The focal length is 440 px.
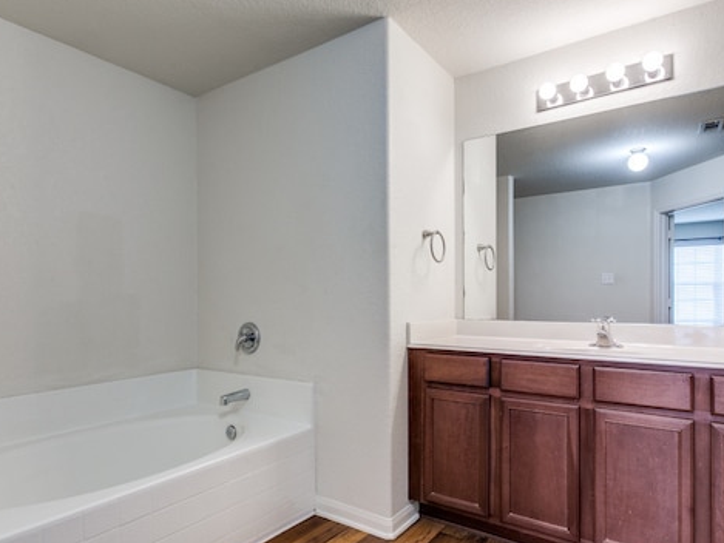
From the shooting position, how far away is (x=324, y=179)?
7.65ft

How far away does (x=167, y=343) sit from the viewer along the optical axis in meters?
2.84

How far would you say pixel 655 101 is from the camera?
2.03 m

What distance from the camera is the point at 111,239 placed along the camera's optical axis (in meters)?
2.61

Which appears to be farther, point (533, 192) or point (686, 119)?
point (533, 192)

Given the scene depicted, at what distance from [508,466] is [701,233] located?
1383 millimetres

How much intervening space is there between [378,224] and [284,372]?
3.27ft

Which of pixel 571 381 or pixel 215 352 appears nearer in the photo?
pixel 571 381

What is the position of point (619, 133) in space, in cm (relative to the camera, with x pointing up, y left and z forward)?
(69, -130, 216)

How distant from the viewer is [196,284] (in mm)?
3004

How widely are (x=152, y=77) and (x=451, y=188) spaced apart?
1.90 meters

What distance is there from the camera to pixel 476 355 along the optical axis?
6.52 feet

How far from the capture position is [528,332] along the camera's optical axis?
232 cm

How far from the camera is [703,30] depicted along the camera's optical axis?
1915mm

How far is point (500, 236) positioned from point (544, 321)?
1.75 feet

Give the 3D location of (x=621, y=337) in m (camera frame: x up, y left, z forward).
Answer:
(-0.32, -1.28, 2.06)

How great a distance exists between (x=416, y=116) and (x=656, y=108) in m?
1.15

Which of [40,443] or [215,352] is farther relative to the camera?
[215,352]

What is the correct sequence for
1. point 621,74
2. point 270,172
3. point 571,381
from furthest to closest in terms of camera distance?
point 270,172 → point 621,74 → point 571,381

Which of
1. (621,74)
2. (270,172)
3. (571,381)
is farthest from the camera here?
(270,172)

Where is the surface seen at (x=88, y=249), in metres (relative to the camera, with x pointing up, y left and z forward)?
(0.11, 1.45, 2.50)

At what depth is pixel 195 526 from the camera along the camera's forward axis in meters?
1.74

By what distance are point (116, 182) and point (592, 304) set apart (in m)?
2.69
